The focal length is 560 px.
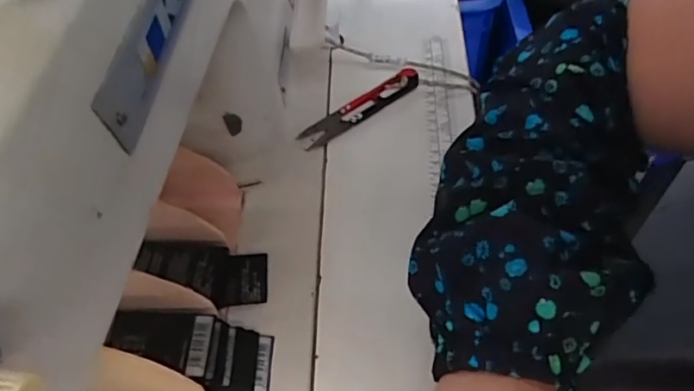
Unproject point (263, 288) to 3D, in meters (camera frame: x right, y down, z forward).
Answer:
(-0.051, 0.057, 0.345)

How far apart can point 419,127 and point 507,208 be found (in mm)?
153

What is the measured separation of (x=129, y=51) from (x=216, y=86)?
15.5cm

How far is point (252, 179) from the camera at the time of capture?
1.298 feet

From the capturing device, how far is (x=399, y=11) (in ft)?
2.68

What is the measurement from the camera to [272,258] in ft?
1.19

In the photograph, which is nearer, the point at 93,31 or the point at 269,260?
the point at 93,31

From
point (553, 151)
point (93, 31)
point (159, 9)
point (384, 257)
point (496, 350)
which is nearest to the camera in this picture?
point (93, 31)

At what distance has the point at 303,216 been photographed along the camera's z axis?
1.267ft

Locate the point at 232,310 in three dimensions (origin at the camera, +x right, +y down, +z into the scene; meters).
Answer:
(-0.069, 0.069, 0.337)

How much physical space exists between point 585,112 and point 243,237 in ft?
0.72

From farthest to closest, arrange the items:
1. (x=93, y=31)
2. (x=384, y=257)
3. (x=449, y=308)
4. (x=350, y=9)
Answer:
(x=350, y=9), (x=384, y=257), (x=449, y=308), (x=93, y=31)

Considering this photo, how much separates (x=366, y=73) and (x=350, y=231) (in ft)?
0.52

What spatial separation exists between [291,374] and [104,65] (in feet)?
0.67

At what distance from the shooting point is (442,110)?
42.9 centimetres

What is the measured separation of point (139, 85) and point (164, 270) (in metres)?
0.17

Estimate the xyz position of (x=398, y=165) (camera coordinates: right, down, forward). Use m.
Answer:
(0.036, -0.021, 0.400)

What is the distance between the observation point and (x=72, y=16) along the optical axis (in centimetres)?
16.8

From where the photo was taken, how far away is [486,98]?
0.35m

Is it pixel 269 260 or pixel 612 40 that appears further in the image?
pixel 269 260

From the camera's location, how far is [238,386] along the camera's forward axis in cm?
31.0

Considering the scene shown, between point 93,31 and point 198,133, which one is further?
point 198,133

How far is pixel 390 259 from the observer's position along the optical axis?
355 mm
